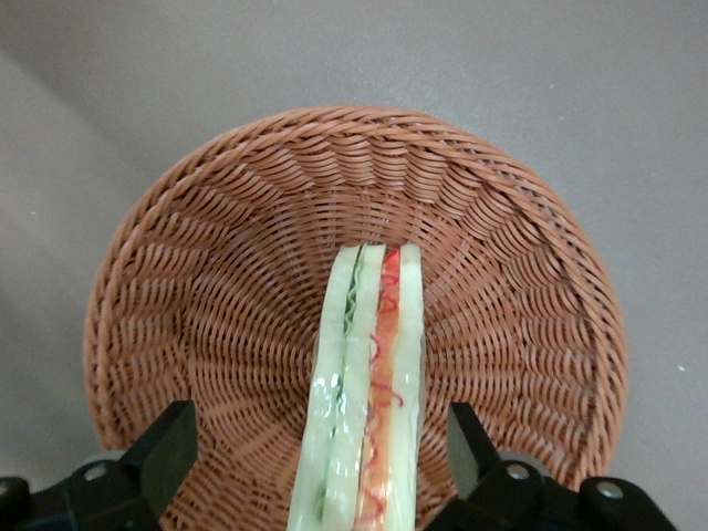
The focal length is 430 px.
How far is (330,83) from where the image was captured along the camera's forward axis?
0.258 meters

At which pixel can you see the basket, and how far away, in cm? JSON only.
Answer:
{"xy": [222, 210], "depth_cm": 24.8}

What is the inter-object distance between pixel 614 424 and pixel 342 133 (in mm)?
205

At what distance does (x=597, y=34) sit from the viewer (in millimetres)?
244

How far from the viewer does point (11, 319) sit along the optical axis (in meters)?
0.298

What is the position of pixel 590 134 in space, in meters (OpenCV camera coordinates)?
(0.138, -0.081, 0.253)

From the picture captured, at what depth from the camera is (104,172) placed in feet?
0.907

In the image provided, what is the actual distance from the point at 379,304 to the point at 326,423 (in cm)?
6.2

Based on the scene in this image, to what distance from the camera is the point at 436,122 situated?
20.6 cm

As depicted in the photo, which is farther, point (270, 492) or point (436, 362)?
point (270, 492)

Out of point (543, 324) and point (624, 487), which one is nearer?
point (624, 487)

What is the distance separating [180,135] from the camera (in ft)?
0.884

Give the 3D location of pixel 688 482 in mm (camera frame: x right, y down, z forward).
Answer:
(219, 140, 284)

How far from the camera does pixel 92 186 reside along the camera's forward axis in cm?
27.9

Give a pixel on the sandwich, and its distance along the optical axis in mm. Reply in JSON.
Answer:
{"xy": [370, 365], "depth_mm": 197}

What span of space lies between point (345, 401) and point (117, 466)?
0.099 m

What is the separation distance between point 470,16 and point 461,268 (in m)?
0.147

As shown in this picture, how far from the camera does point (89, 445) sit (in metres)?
0.310

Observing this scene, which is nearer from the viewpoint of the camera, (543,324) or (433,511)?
(543,324)
